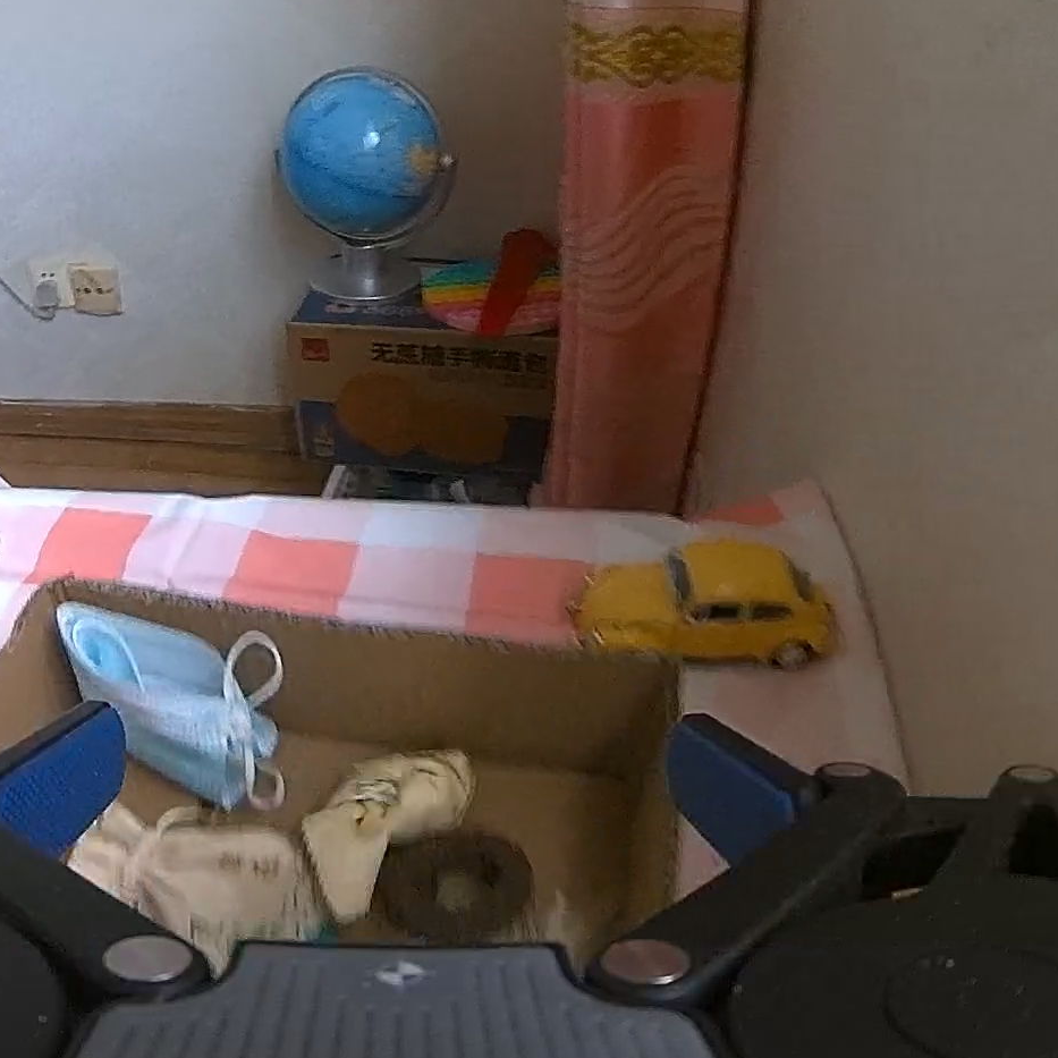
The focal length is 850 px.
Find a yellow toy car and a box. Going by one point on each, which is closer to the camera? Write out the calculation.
Yellow toy car: at (714, 599), depth: about 32.2 cm
Box: at (387, 389), depth: about 101.4 cm
Depths: 32.2 < 101.4
Answer: yellow toy car
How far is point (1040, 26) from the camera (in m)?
0.188
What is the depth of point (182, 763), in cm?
27.8
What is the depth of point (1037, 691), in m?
0.210
